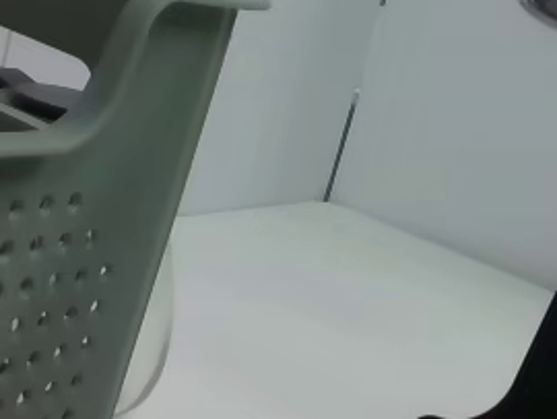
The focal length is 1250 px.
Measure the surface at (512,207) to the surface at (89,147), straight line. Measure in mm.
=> About 685 millimetres apart.
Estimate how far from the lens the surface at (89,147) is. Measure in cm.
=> I'd say 29.3 centimetres.
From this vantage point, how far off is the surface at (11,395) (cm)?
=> Depth: 30.4 centimetres.
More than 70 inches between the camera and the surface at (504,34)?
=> No
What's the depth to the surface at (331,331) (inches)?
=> 27.8 inches, roughly.
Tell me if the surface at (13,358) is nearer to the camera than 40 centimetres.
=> Yes
